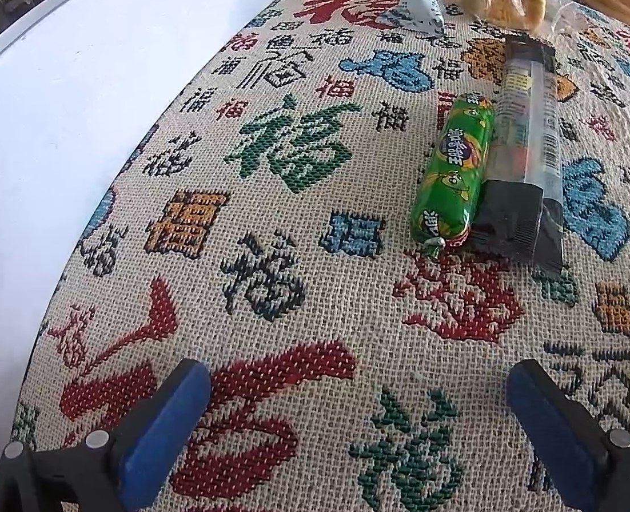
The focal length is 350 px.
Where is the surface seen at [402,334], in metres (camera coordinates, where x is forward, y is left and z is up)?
(0.114, -0.029, -0.026)

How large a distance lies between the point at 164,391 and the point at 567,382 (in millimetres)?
132

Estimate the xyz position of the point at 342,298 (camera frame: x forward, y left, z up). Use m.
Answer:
(0.123, -0.010, -0.015)

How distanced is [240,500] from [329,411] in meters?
0.043

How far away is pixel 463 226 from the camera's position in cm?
11.3

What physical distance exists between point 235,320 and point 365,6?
0.298 metres

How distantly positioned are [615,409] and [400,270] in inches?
4.02

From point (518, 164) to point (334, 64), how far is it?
0.136 m

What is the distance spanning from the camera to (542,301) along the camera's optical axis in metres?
0.112

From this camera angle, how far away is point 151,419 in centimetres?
7.6

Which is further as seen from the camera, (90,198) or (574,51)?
(574,51)

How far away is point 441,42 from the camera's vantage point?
0.218m

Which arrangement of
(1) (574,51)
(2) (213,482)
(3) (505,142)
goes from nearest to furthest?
(2) (213,482) < (3) (505,142) < (1) (574,51)

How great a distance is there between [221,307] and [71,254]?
0.314 feet

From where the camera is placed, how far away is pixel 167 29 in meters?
0.173

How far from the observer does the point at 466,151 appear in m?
0.125

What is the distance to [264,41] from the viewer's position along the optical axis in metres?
0.234

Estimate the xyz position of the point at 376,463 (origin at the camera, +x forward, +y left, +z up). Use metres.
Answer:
(0.094, -0.017, -0.064)

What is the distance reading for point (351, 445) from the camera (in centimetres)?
9.8

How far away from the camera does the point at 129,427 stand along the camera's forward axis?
0.234 feet

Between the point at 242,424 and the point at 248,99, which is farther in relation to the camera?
the point at 248,99

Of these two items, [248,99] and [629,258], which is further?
[248,99]

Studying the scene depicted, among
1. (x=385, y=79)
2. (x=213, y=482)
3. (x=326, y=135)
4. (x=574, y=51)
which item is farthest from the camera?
(x=574, y=51)
